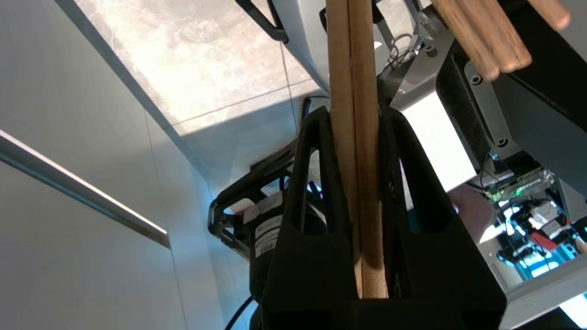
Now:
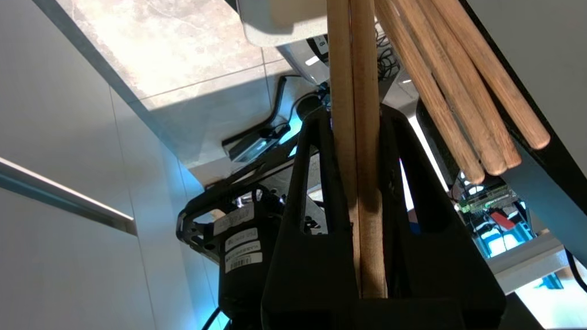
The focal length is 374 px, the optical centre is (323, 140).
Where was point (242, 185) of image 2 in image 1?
[269, 173]
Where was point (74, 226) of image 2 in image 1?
[112, 230]
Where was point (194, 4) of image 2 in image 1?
[221, 29]
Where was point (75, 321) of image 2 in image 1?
[112, 319]
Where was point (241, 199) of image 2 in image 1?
[269, 187]
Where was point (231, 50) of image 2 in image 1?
[257, 72]
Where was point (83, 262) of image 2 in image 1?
[120, 265]
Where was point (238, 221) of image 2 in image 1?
[267, 208]
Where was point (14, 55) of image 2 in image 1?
[61, 73]
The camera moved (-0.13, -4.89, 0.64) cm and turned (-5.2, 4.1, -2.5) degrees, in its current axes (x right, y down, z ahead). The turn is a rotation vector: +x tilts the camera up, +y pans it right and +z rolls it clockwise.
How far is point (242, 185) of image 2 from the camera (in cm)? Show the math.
In image 1: (269, 173)
Lens distortion: small
With the camera's turn undone = (269, 173) rotated by (5.2, -4.1, 2.5) degrees = (241, 136)
Parallax in y = 136 - 185 = -49 px
Pixels from centre = 136 - 140 = -4 px
Depth = (focal length × move down - pixels from centre × move ahead) / parallax = (374 × (-4.89) - (-4) × 0.64) / (-49) = (-1828.86 - (-2.56)) / (-49) = -1826.3 / (-49) = 37.3 cm
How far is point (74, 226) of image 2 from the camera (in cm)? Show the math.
In image 1: (112, 230)
Lens distortion: small
With the camera's turn undone = (112, 230) rotated by (5.2, -4.1, 2.5) degrees = (76, 188)
Parallax in y = 188 - 226 = -38 px
Pixels from centre = 188 - 140 = 48 px
Depth = (focal length × move down - pixels from centre × move ahead) / parallax = (374 × (-4.89) - 48 × 0.64) / (-38) = (-1828.86 - 30.72) / (-38) = -1859.58 / (-38) = 48.9 cm
